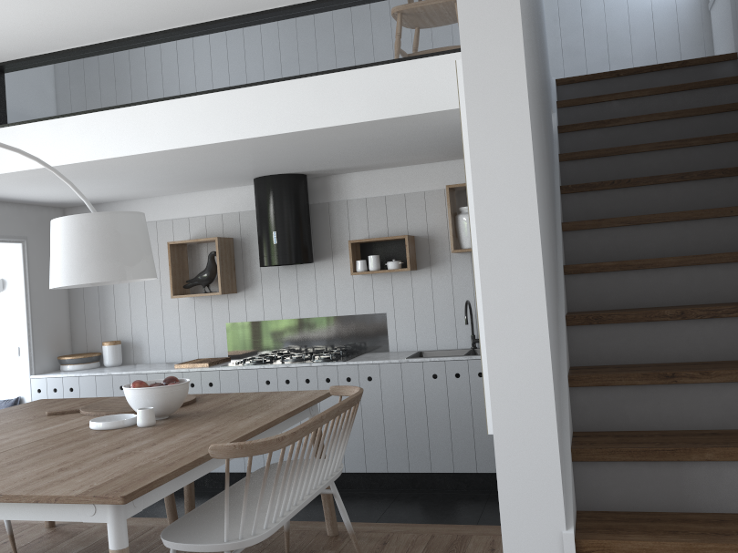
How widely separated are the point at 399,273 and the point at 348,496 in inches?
66.0

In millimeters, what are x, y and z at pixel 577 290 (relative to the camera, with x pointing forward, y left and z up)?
(3347, -847, -54)

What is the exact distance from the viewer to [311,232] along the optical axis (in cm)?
633

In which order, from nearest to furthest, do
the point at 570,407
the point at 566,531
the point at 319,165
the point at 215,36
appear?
the point at 566,531 → the point at 570,407 → the point at 215,36 → the point at 319,165

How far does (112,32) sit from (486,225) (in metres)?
3.08

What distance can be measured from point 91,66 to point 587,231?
307 cm

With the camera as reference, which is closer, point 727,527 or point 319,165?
point 727,527

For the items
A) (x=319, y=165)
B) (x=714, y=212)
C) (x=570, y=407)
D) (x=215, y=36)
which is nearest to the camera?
(x=570, y=407)

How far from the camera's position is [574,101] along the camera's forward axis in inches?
183

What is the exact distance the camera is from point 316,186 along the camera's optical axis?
6321 millimetres

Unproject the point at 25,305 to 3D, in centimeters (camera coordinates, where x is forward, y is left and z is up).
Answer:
(639, 278, -24)

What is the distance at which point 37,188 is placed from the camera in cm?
559

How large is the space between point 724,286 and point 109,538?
241 cm

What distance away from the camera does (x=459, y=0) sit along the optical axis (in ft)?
7.64

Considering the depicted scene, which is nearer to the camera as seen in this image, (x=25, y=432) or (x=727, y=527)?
(x=727, y=527)

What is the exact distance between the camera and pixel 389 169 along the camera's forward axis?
6163mm

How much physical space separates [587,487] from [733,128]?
246cm

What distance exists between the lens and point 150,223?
6.70 m

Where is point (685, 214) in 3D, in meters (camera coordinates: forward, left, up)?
(3.48, -1.33, 0.26)

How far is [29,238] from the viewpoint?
6.47 metres

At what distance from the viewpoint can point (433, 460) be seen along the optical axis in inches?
218

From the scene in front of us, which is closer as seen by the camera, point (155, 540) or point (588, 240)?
point (588, 240)

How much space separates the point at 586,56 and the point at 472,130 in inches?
151
